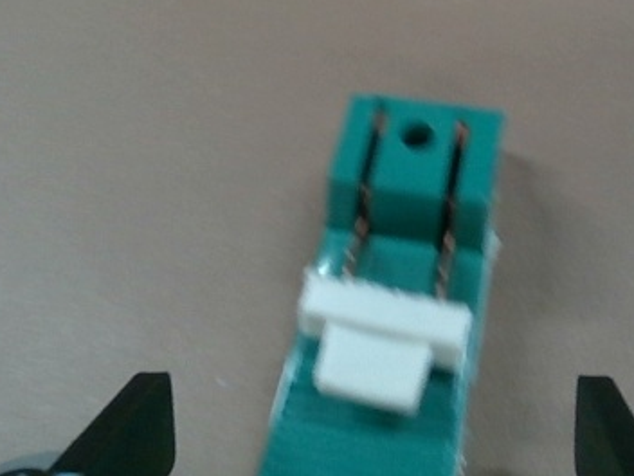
Q: Work out how far the gripper fingertips are from the load switch seen at 386,343.
A: Estimated at 0.023 m.
